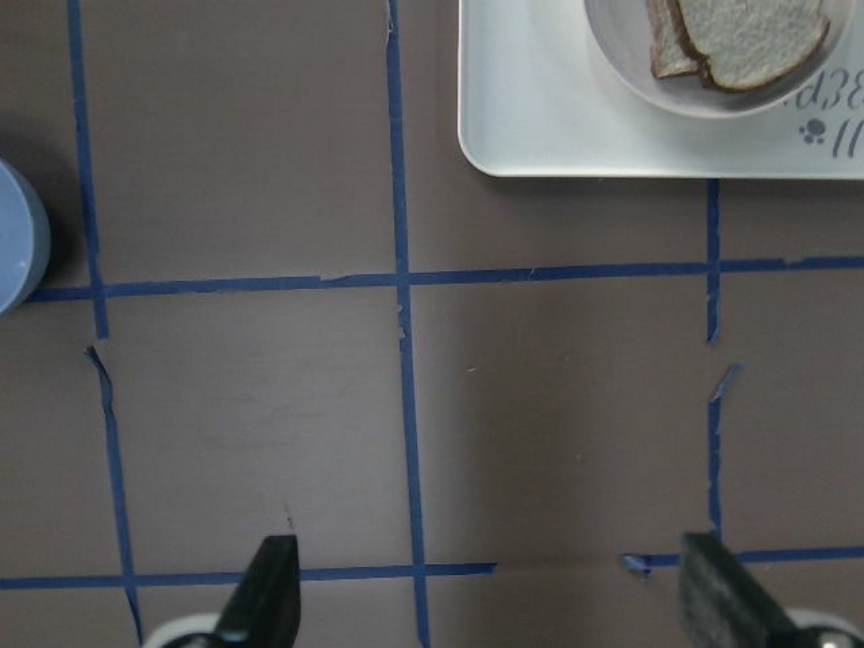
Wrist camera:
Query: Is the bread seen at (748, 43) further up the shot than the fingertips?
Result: Yes.
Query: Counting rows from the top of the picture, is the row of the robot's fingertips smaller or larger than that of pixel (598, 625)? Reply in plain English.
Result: The row number is smaller for the robot's fingertips.
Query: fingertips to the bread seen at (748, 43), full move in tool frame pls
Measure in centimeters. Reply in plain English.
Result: In gripper coordinates, the offset from the fingertips to the bread seen at (748, 43) is 20.7 cm to the right, 22.5 cm up and 29.9 cm forward.
